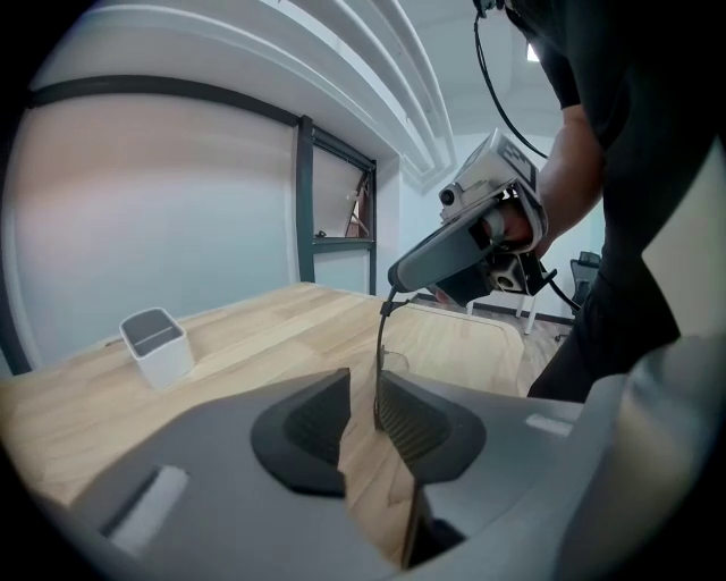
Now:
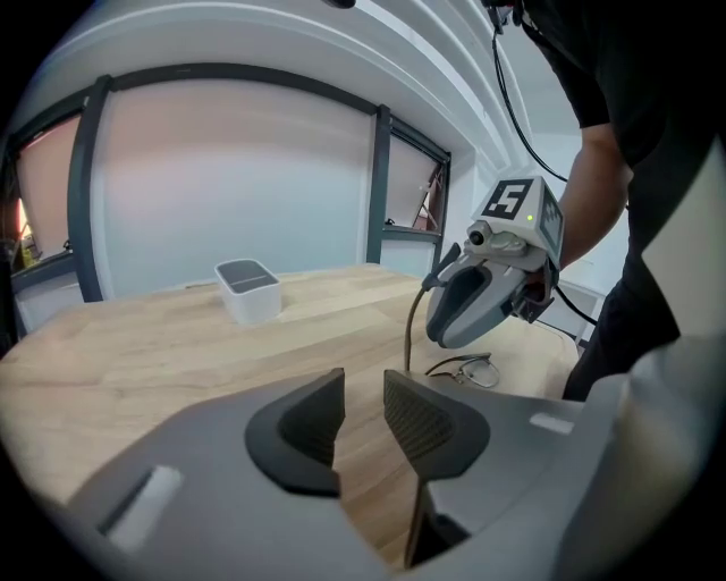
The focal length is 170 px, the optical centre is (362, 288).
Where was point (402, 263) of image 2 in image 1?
[336, 276]
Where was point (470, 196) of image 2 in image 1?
[397, 201]
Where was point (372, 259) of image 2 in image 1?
[305, 276]
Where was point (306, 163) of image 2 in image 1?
[223, 183]
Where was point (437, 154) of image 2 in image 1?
[362, 163]
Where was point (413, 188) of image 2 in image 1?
[341, 199]
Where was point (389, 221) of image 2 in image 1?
[321, 234]
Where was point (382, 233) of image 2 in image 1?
[313, 247]
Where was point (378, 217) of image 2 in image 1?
[306, 232]
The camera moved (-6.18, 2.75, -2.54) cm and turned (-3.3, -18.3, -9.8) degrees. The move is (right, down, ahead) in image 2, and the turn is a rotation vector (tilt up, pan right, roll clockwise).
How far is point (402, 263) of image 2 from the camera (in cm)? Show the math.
Same point in image 1: (336, 276)
Lens distortion: small
With the camera's turn undone = (336, 276) rotated by (3.3, 18.3, 9.8) degrees = (394, 266)
Shift in x = 394 - 402 = -8 px, too small to triangulate
Depth ≈ 156.6 cm
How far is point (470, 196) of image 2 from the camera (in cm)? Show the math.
Same point in image 1: (397, 201)
Lens distortion: too large to triangulate
Depth ≈ 141.6 cm
